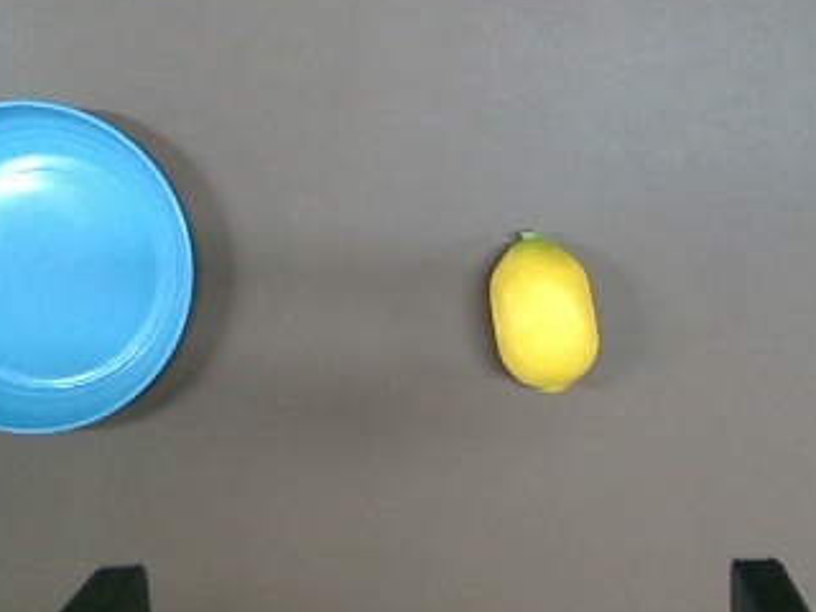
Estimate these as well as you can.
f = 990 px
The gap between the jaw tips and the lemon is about 378 mm.
